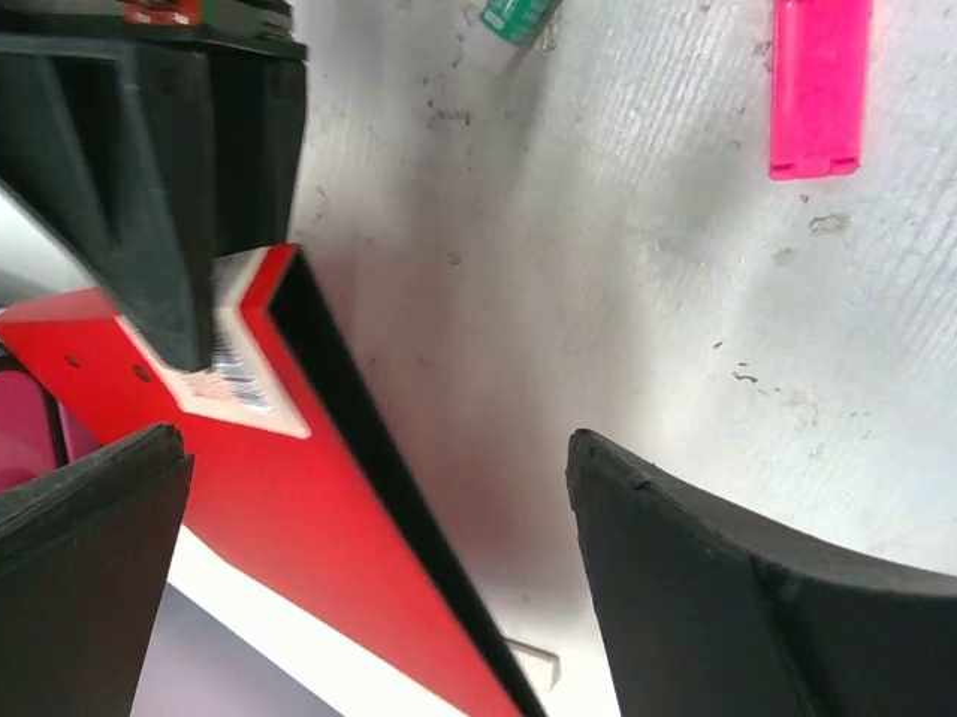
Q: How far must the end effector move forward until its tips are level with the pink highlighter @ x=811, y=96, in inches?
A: 4.5 inches forward.
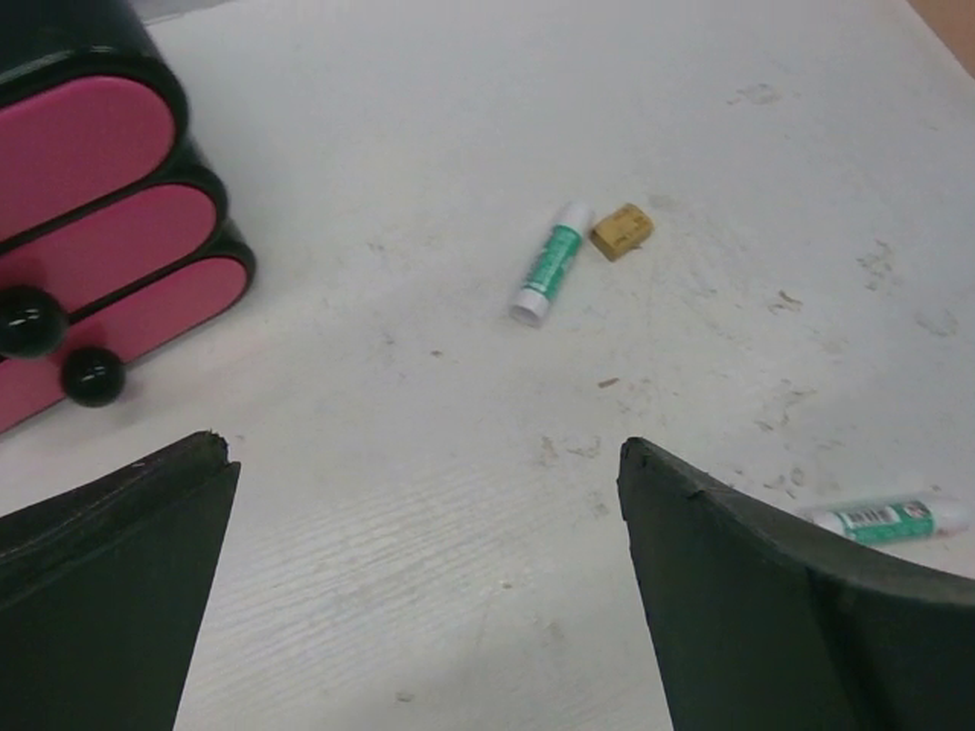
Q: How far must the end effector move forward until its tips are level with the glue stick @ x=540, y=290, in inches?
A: 7.4 inches forward.
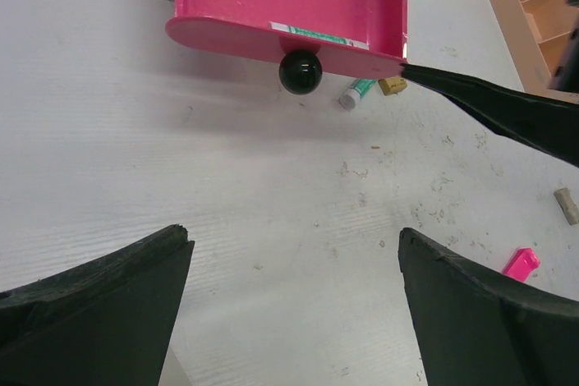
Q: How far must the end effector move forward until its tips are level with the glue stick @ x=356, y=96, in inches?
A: 9.7 inches forward.
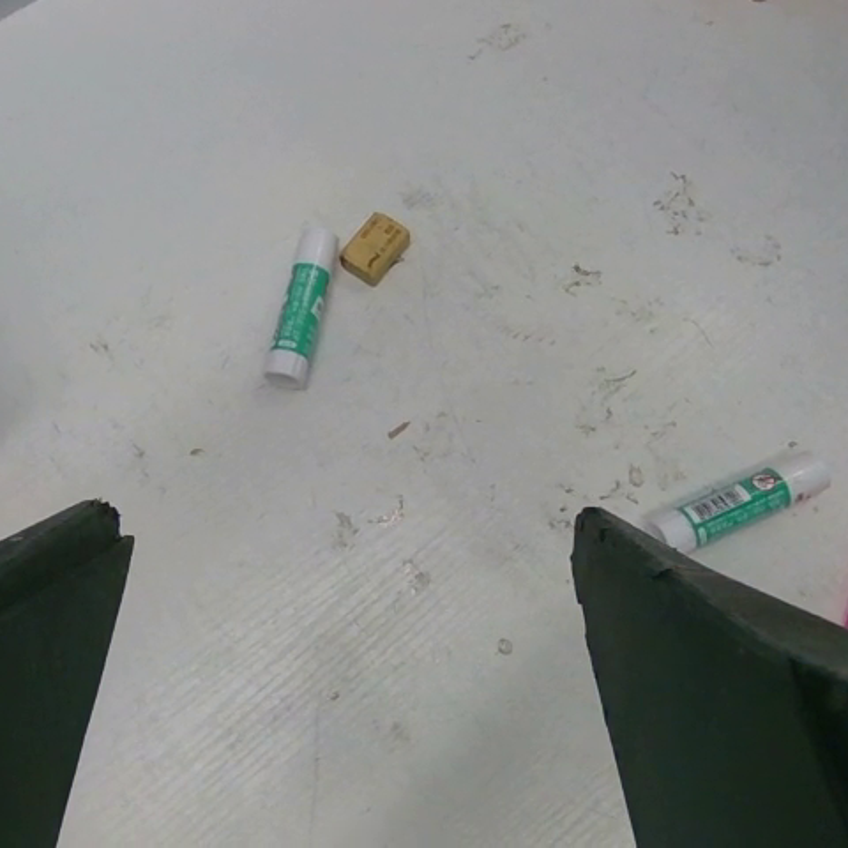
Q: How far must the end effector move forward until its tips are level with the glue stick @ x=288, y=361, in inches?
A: 6.8 inches forward.
